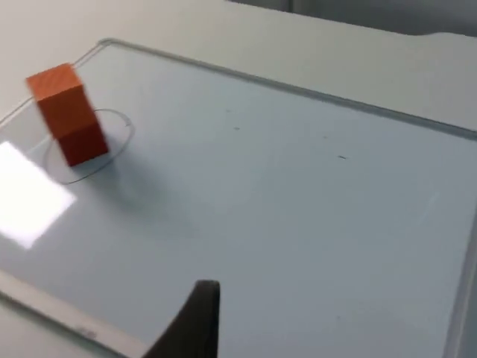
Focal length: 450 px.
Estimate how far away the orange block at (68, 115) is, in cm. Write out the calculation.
Actual size ≈ 10.6 cm
Opposite edges: (48, 70), (89, 159)
Apparent size = √((89 − 48)² + (159 − 70)²) = 98 px
Depth = focal length × actual size ÷ apparent size = 450 × 10.6 ÷ 98 = 48.7 cm
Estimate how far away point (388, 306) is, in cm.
40.1
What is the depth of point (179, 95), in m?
0.62
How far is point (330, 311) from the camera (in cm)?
40.0
